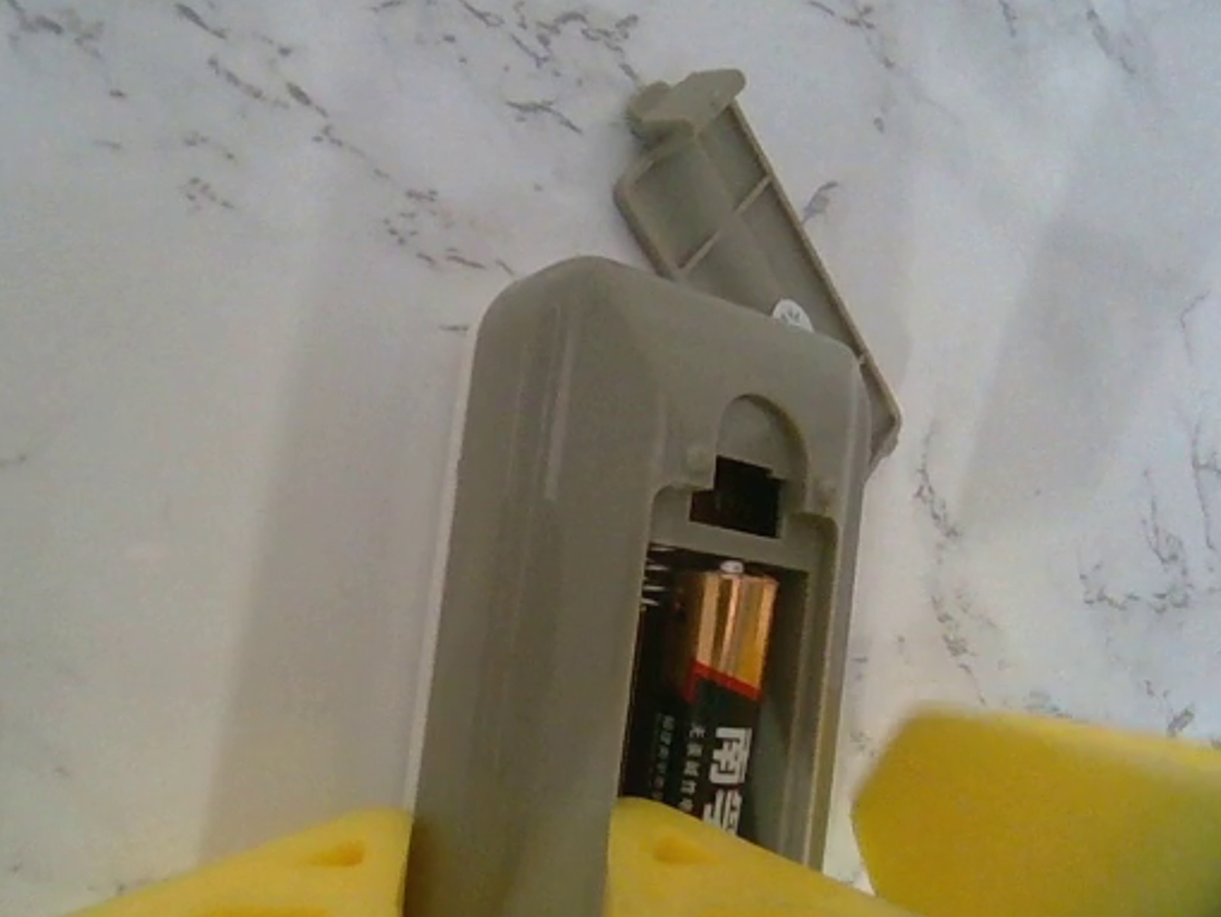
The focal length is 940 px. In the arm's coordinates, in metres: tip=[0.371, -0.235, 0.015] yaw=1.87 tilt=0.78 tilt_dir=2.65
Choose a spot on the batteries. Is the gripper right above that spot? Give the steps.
Batteries: at (712, 712)
Where the gripper would land: (501, 853)
Gap right in the image ≈ 0.016 m
Gap up in the image ≈ 0.015 m
Image right, in the arm's axes = (cos(yaw), sin(yaw)) = (cos(1.87), sin(1.87)) = (-0.295, 0.956)
Image up, in the arm's axes = (-sin(yaw), cos(yaw)) = (-0.956, -0.295)
Move = gap right × image right + gap up × image up = 0.016 × (-0.295, 0.956) + 0.015 × (-0.956, -0.295) = (-0.019, 0.011) m
New position = tip + move = (0.371, -0.235) + (-0.019, 0.011) = (0.352, -0.224) m
Distance to move = √((-0.019)² + 0.011²) = 0.022 m
Lined up (within 0.02 m)? 0.022 ≥ 0.02, so no
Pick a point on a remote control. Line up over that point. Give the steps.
Remote control: at (556, 614)
Where the gripper would land: (501, 853)
Gap right in the image ≈ -0.002 m
Gap up in the image ≈ 0.026 m
Image right, in the arm's axes = (cos(yaw), sin(yaw)) = (cos(1.87), sin(1.87)) = (-0.295, 0.956)
Image up, in the arm's axes = (-sin(yaw), cos(yaw)) = (-0.956, -0.295)
Move = gap right × image right + gap up × image up = -0.002 × (-0.295, 0.956) + 0.026 × (-0.956, -0.295) = (-0.024, -0.010) m
New position = tip + move = (0.371, -0.235) + (-0.024, -0.010) = (0.347, -0.245) m
Distance to move = √((-0.024)² + (-0.010)²) = 0.026 m
Lined up to begin with (within 0.02 m)? 0.026 ≥ 0.02, so no
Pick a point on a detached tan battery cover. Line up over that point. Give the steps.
Detached tan battery cover: at (760, 231)
Where the gripper would land: (501, 853)
Gap right in the image ≈ 0.043 m
Gap up in the image ≈ 0.074 m
Image right, in the arm's axes = (cos(yaw), sin(yaw)) = (cos(1.87), sin(1.87)) = (-0.295, 0.956)
Image up, in the arm's axes = (-sin(yaw), cos(yaw)) = (-0.956, -0.295)
Move = gap right × image right + gap up × image up = 0.043 × (-0.295, 0.956) + 0.074 × (-0.956, -0.295) = (-0.083, 0.019) m
New position = tip + move = (0.371, -0.235) + (-0.083, 0.019) = (0.288, -0.216) m
Distance to move = √((-0.083)² + 0.019²) = 0.085 m
Lined up to begin with (within 0.02 m)? 0.085 ≥ 0.02, so no
